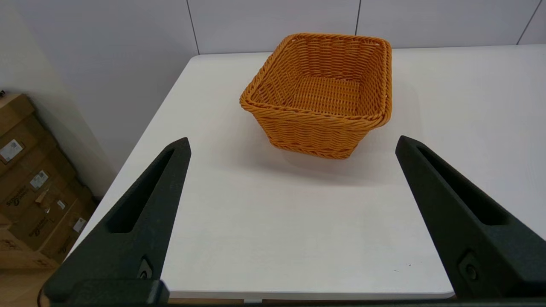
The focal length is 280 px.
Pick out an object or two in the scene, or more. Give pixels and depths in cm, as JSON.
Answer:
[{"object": "orange-tan basket", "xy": [320, 95], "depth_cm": 52.0}]

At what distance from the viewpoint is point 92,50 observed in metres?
0.706

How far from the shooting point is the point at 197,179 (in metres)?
0.379

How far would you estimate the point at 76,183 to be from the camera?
113.0 centimetres

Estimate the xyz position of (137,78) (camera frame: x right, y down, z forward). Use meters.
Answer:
(-0.387, -0.219, 0.760)

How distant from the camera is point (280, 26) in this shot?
0.655 metres

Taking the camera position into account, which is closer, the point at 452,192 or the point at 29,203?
the point at 452,192

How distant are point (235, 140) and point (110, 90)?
0.567m

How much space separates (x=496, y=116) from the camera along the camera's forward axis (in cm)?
46.3

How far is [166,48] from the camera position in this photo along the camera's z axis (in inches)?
27.54

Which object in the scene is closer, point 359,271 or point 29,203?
point 359,271

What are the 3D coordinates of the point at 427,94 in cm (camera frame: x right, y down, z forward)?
(28.8, -12.0, 52.4)

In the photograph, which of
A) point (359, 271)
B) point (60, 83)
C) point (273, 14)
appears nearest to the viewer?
point (359, 271)

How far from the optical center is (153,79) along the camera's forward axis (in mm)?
761

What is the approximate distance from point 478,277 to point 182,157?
0.104 meters

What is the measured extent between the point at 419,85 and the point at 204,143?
17.06 inches

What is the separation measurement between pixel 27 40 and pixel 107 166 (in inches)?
19.77

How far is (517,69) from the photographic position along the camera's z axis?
0.585 m
